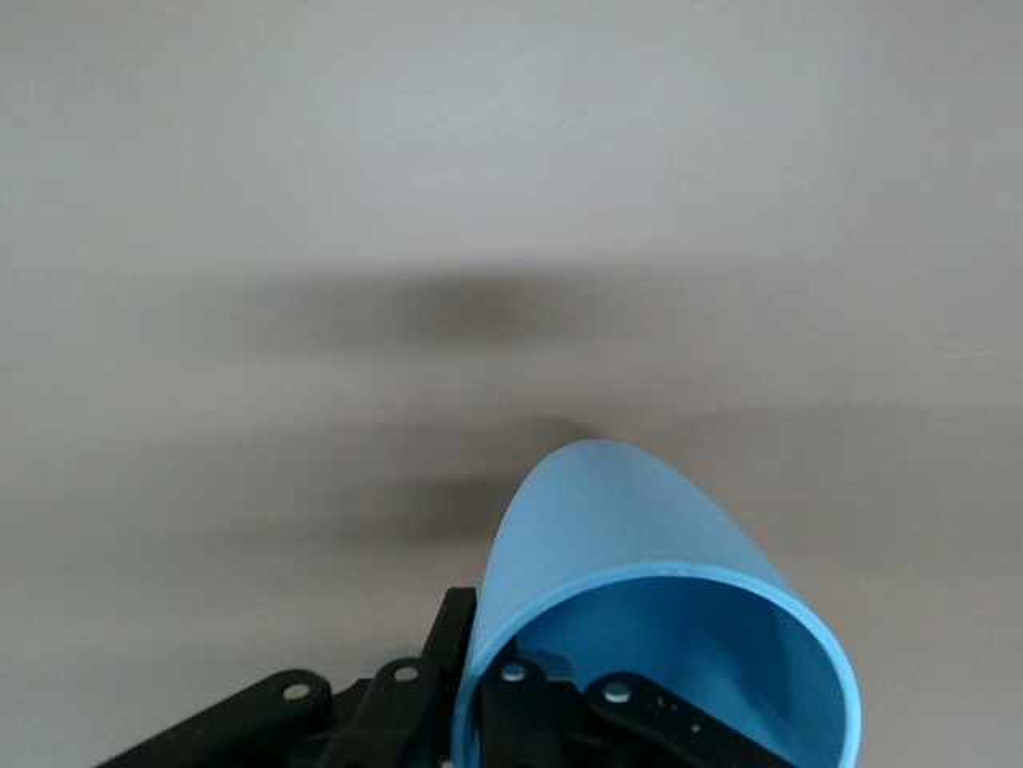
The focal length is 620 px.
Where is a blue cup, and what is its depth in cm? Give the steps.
Pixel: (619, 572)
Opposite edges: (480, 603), (804, 603)
Apparent size = 804 − 480 = 324 px
Actual size ≈ 6.4 cm
Depth = focal length × actual size ÷ apparent size = 620 × 6.4 ÷ 324 = 12.2 cm
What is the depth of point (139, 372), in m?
0.237
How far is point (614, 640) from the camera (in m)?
0.191
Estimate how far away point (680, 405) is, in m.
0.246
